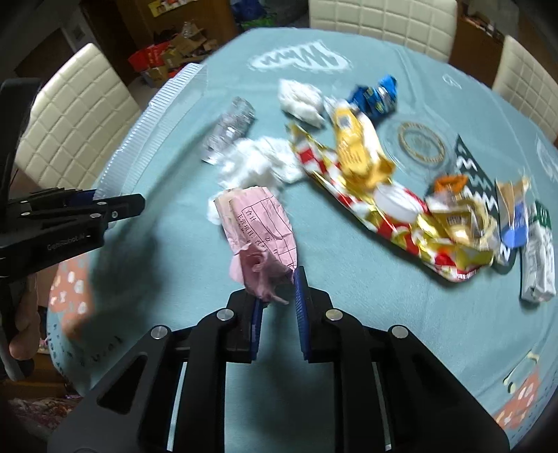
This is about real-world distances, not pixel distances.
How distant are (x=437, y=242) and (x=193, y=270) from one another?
190 mm

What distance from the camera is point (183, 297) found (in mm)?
153

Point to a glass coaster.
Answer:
(422, 143)

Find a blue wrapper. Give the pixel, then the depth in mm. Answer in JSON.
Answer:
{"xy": [377, 93], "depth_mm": 178}

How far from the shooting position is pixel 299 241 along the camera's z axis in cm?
16.0

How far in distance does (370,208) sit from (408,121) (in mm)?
151

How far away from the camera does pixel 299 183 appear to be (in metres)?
0.180

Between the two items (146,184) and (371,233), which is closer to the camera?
(371,233)

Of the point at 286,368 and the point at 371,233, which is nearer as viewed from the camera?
the point at 286,368

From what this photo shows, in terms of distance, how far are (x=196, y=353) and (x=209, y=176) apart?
16.9 cm

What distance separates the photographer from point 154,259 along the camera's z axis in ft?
0.552

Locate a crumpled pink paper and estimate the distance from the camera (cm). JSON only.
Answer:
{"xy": [262, 237], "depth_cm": 12.3}

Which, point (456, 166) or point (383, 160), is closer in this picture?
point (383, 160)

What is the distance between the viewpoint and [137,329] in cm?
14.3

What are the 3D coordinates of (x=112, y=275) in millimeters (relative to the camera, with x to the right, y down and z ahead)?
(-169, 53, 167)

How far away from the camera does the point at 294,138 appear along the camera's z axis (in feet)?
0.517

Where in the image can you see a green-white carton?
[538,264]

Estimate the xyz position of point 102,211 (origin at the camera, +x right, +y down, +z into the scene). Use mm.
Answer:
(-117, -8, 107)

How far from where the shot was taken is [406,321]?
125mm

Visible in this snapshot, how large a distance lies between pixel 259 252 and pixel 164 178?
0.166m

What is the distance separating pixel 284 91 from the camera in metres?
0.201
